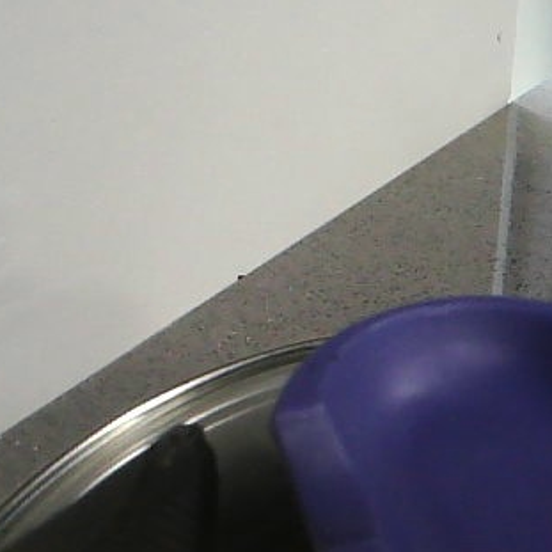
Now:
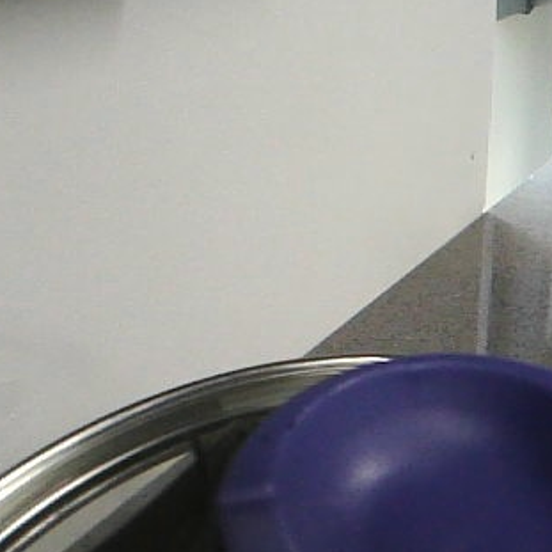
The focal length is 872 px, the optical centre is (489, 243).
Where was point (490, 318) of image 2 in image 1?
[515, 200]
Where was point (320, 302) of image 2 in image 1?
[334, 173]
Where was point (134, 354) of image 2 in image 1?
[130, 196]
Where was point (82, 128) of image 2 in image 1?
out of view
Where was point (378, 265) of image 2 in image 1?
[397, 142]
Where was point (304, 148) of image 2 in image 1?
out of view
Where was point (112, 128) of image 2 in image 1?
out of view
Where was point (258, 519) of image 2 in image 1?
on the gripper
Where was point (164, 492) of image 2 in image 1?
on the gripper
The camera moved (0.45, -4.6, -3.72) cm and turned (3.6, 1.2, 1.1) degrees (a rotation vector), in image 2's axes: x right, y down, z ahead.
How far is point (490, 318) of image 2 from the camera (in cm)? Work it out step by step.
In image 1: (515, 200)
Lens distortion: small
Without the rotation = (515, 200) rotated by (-3.6, -1.2, -1.1) degrees = (496, 255)
Parallax in y = 255 - 318 = -63 px
Pixels from centre = 255 - 243 = 12 px
Depth = (focal length × move down - pixels from centre × move ahead) / parallax = (872 × (-4.6) - 12 × (-3.72)) / (-63) = (-4011.2 - (-44.64)) / (-63) = -3966.56 / (-63) = 63.0 cm
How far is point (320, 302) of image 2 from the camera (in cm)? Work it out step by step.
In image 1: (334, 173)
Lens distortion: small
Without the rotation = (334, 173) rotated by (-3.6, -1.2, -1.1) degrees = (315, 231)
Parallax in y = 231 - 302 = -71 px
Pixels from centre = 231 - 243 = -12 px
Depth = (focal length × move down - pixels from centre × move ahead) / parallax = (872 × (-4.6) - (-12) × (-3.72)) / (-71) = (-4011.2 - 44.64) / (-71) = -4055.84 / (-71) = 57.1 cm
